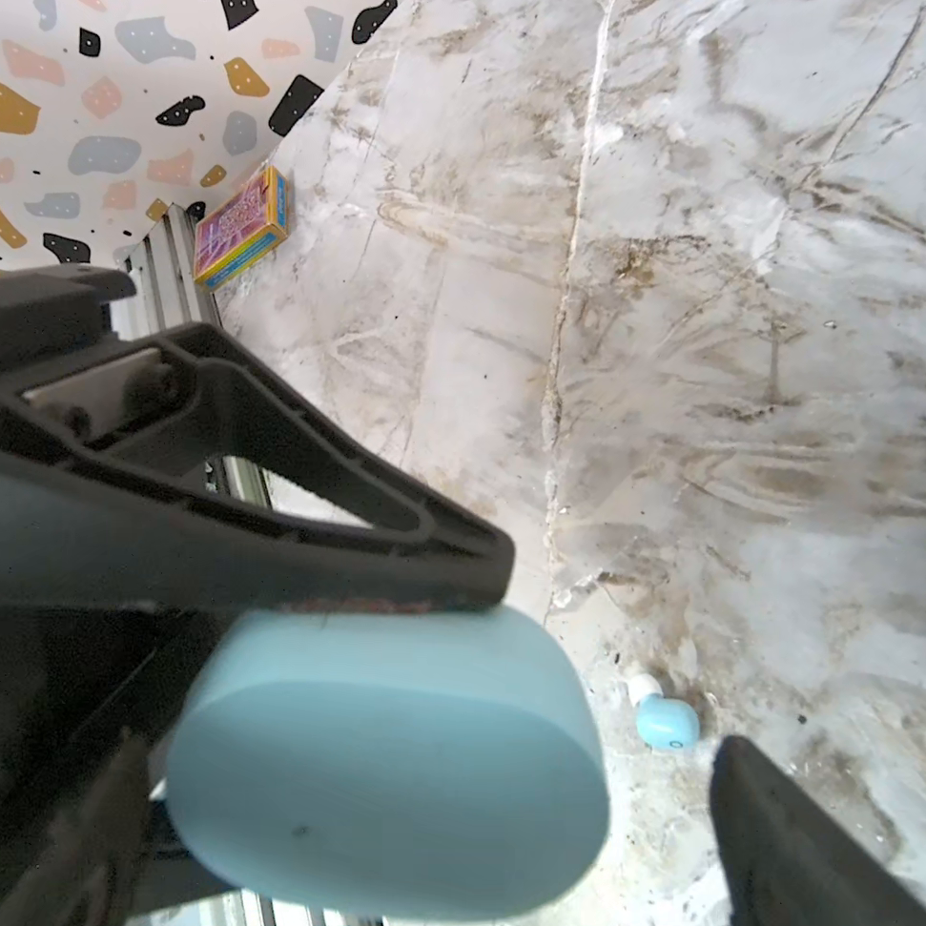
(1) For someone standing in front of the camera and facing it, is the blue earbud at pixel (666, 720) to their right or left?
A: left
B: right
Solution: A
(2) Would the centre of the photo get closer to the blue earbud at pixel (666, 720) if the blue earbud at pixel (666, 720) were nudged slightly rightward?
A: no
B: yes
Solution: A
